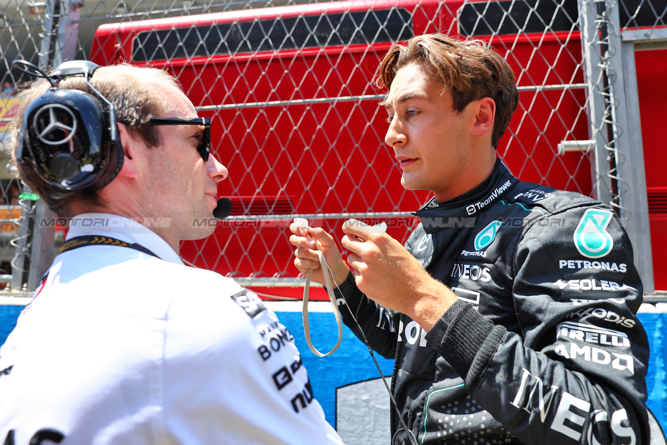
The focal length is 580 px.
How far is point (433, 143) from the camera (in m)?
0.864
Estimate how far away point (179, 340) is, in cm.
49.9
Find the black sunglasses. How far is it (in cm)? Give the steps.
Pixel: (188, 122)
Endpoints: (153, 117), (210, 141)
Size in pixels = √((210 − 153)² + (141 − 117)²) = 62 px
Real size ≈ 7.8 cm
Depth = focal length × real size ÷ size in pixels = 580 × 7.8 ÷ 62 = 73.0 cm
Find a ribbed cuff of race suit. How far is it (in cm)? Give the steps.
Pixel: (466, 340)
Endpoints: (450, 306), (481, 375)
Size in pixels = √((481 − 450)² + (375 − 306)²) = 76 px
Real size ≈ 8.5 cm
Depth = focal length × real size ÷ size in pixels = 580 × 8.5 ÷ 76 = 64.9 cm
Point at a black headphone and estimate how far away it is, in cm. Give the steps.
Pixel: (70, 132)
Endpoints: (53, 70), (88, 188)
Size in pixels = √((88 − 53)² + (188 − 70)²) = 123 px
Real size ≈ 12.9 cm
Depth = focal length × real size ÷ size in pixels = 580 × 12.9 ÷ 123 = 60.8 cm
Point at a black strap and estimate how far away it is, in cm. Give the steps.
Pixel: (101, 242)
Endpoints: (65, 242), (160, 258)
Size in pixels = √((160 − 65)² + (258 − 242)²) = 96 px
Real size ≈ 9.6 cm
Depth = focal length × real size ÷ size in pixels = 580 × 9.6 ÷ 96 = 58.0 cm
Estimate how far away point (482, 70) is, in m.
0.875
